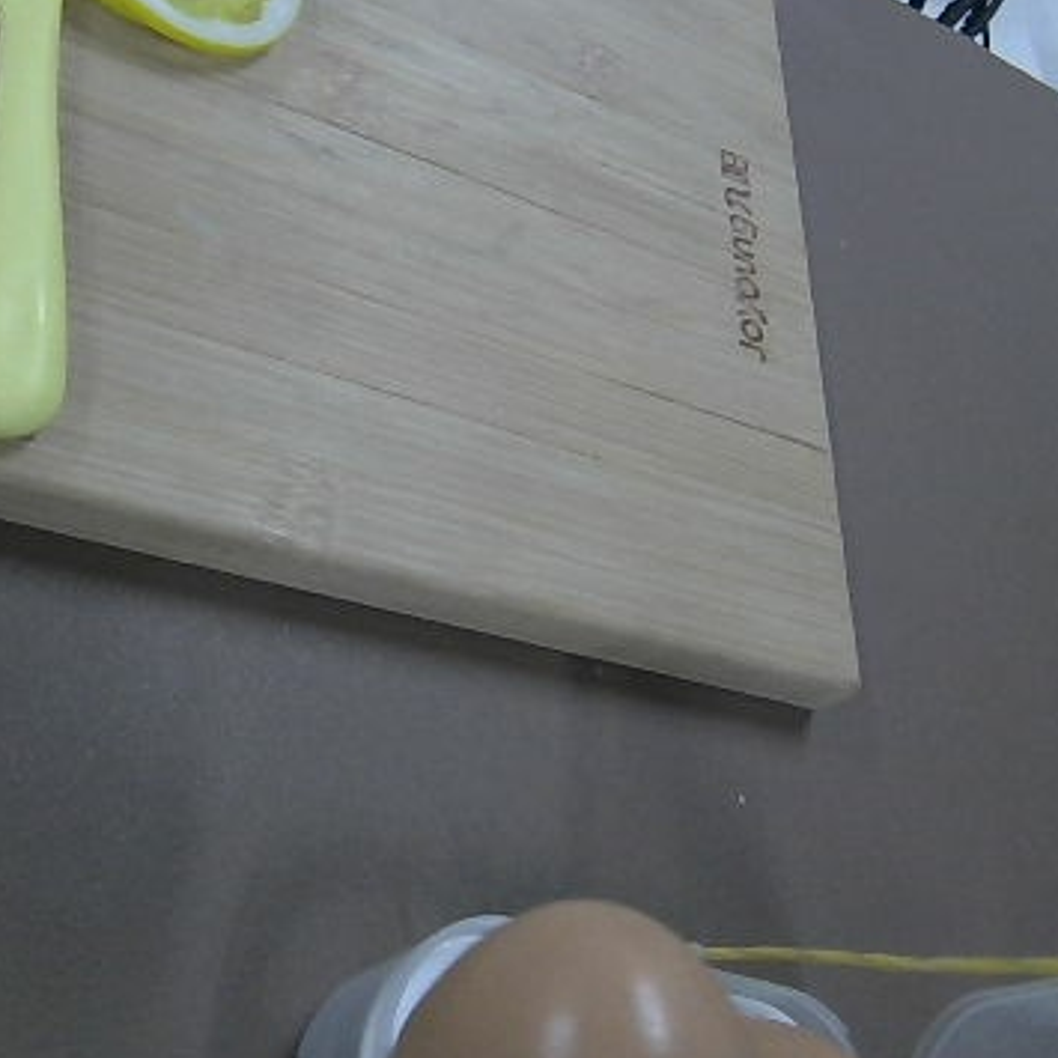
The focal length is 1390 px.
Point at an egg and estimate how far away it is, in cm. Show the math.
Position in the image: (582, 1011)
Endpoints: (418, 1008), (734, 1008)
Apparent size = 734 − 418 = 316 px
True size ≈ 3.9 cm
Depth = focal length × true size ÷ apparent size = 1390 × 3.9 ÷ 316 = 17.2 cm
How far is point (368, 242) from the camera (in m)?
0.308
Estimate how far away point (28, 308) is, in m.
0.249
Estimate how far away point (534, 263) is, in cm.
33.2
